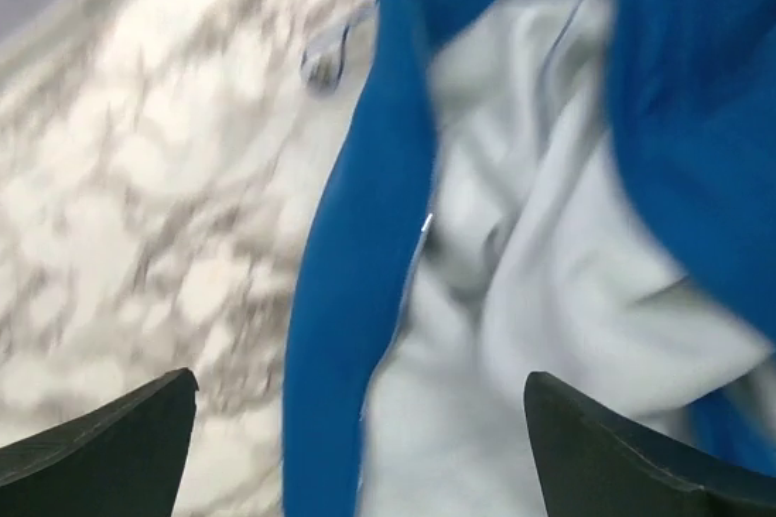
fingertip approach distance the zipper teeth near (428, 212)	16.0 centimetres
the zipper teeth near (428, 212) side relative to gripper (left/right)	right
